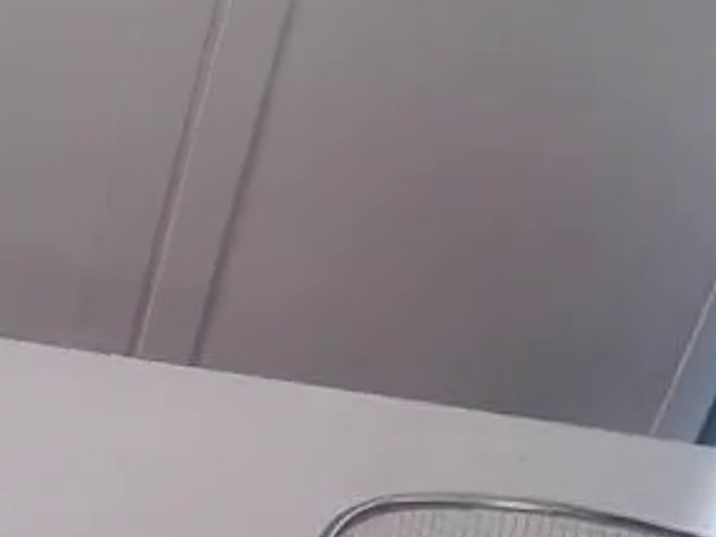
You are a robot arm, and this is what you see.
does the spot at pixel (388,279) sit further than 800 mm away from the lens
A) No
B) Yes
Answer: B
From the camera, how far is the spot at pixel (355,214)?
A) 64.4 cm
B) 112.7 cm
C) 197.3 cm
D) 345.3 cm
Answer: B
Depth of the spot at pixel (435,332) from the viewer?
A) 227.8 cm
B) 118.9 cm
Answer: B
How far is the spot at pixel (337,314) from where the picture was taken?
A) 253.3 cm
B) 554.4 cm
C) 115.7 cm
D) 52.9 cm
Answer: C
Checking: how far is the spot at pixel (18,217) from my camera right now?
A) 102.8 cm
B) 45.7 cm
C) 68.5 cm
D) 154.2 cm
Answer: A
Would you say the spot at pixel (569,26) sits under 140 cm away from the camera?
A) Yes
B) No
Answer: A
